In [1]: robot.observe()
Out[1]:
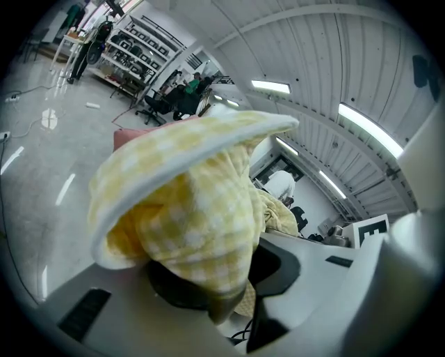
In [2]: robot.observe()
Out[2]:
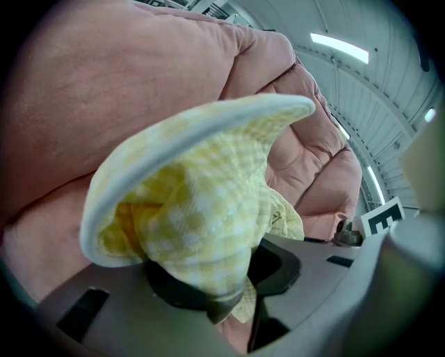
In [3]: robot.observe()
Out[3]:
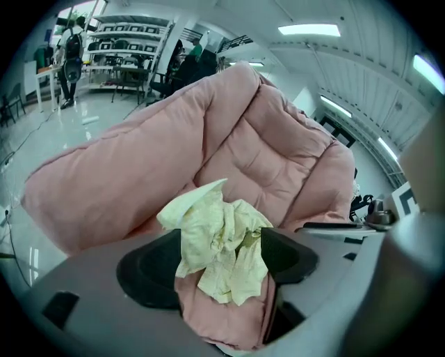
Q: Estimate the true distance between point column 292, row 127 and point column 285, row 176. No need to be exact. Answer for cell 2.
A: 16cm
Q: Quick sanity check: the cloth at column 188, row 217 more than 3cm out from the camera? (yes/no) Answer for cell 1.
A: Yes
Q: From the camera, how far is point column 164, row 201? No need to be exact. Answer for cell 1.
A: 6cm
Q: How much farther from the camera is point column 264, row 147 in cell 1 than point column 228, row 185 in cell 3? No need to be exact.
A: 363cm
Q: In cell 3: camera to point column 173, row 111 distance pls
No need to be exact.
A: 19cm
